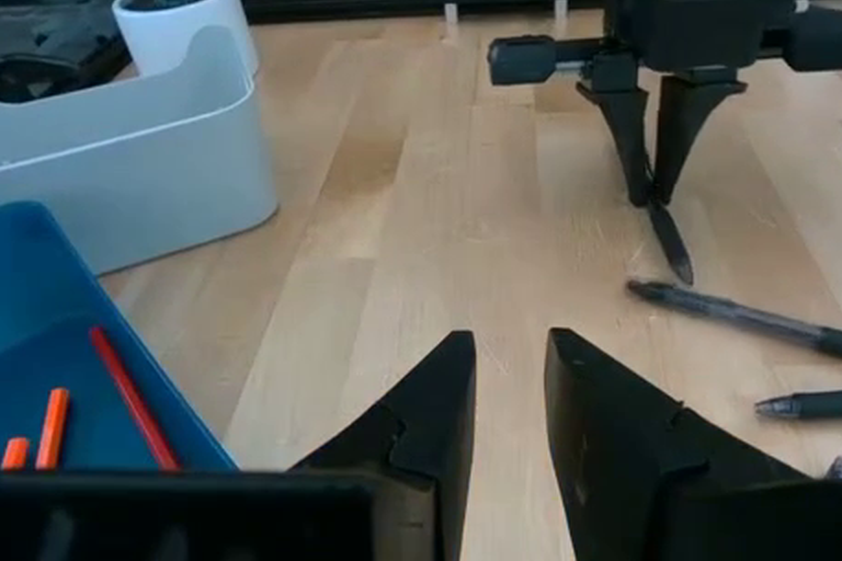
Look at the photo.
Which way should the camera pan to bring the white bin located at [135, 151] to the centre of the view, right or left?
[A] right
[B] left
B
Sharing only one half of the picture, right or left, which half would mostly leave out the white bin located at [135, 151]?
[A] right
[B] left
A
